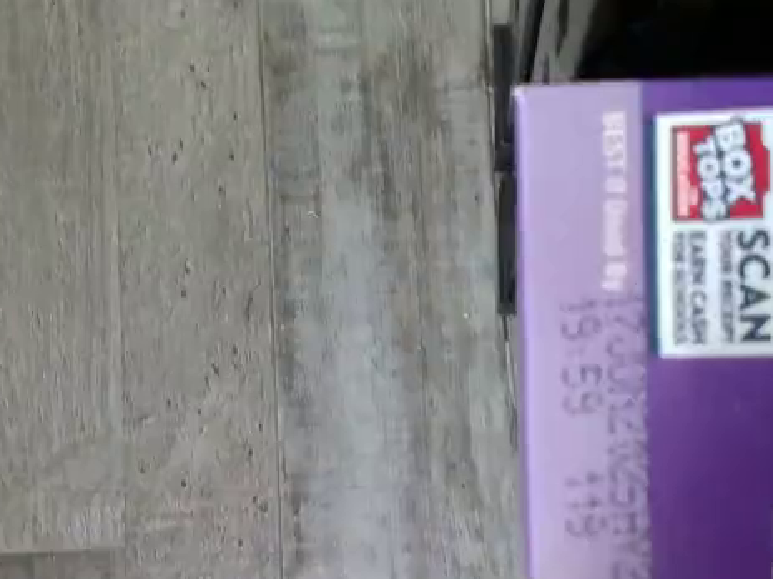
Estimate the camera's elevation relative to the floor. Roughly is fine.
0.37 m
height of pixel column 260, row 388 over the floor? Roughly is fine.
0.00 m
